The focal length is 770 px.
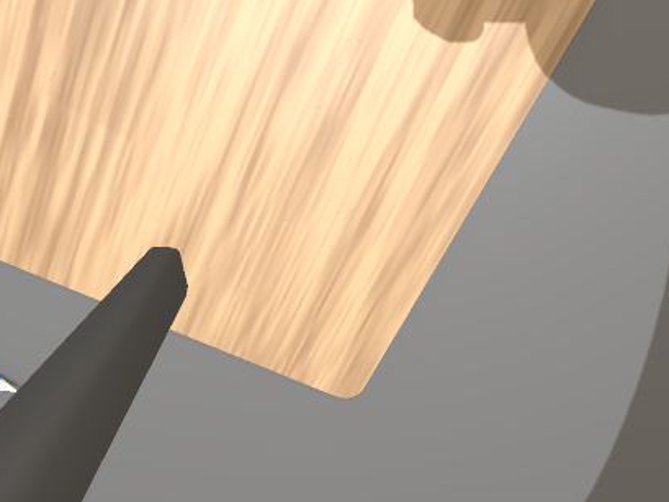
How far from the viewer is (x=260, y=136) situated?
0.38 meters

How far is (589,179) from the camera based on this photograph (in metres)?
0.37

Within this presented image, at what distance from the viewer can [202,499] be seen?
526mm

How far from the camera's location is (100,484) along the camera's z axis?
53.2cm

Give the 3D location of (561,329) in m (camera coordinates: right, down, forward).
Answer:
(0.126, 0.043, 0.414)

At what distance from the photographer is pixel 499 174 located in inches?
14.70

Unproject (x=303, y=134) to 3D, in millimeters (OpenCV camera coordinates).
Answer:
(-14, -57, 379)

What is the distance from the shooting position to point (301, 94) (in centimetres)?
36.8

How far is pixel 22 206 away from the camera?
0.43 m

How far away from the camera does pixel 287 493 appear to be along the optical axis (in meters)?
0.51

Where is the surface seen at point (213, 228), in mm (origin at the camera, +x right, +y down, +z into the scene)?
(-62, -12, 415)

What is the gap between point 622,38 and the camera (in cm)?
33.0
